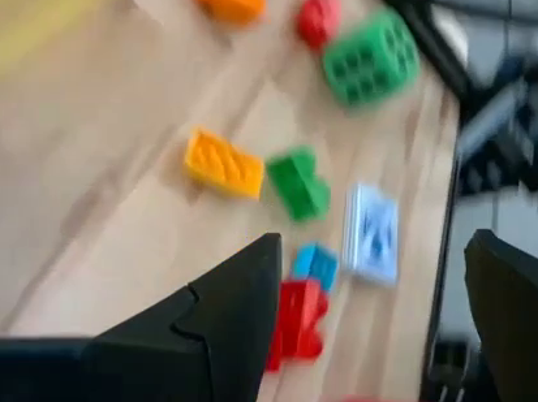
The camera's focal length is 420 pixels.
Would someone who claims the green block near [370, 59] lies left of the image centre be mistaken?
yes
To tow the green block near [370, 59] closer to the centre of the photo, which side of it should the rope be tied to, right or left?
left
